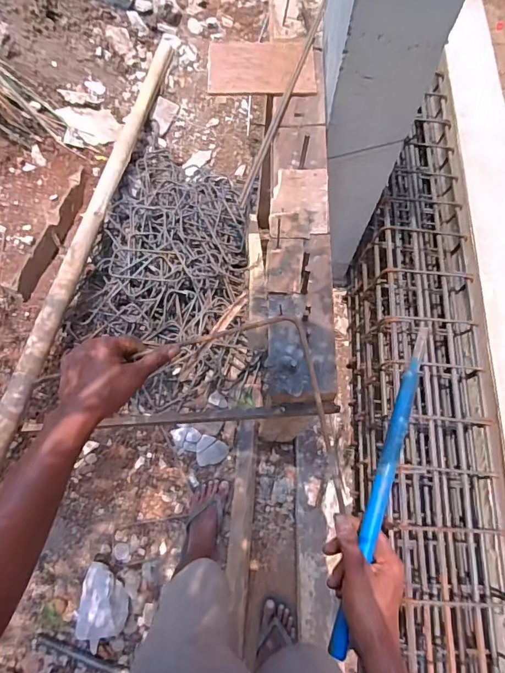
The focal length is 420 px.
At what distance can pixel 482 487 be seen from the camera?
3.369 ft

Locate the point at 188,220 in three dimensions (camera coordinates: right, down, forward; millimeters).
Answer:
(-256, -462, 1661)

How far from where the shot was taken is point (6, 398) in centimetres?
115.9

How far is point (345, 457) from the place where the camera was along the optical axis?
4.558 ft

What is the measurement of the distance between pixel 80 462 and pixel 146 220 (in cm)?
90.6

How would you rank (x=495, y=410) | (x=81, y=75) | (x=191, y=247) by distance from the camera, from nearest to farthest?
(x=495, y=410)
(x=191, y=247)
(x=81, y=75)

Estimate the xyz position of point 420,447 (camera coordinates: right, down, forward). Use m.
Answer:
(0.454, 0.302, 1.129)

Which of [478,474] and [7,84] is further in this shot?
[7,84]

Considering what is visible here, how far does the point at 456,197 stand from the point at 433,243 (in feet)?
0.635

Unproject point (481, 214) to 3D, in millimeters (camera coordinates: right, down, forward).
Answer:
(726, -389, 1322)

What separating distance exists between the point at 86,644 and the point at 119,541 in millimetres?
273

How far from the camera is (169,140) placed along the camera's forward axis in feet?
6.514

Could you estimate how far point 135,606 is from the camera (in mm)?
1261

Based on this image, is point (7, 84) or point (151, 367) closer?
point (151, 367)

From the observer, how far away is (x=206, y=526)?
1305mm

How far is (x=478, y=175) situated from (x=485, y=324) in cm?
56.1

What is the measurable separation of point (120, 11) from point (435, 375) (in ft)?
7.749

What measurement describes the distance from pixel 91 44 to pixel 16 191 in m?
0.989

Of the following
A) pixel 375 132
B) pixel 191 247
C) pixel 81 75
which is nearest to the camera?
pixel 375 132

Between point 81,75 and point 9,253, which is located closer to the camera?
point 9,253

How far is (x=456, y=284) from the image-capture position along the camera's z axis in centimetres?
127.8

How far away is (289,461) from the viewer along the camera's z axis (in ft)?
4.775

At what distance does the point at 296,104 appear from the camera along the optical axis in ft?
3.179
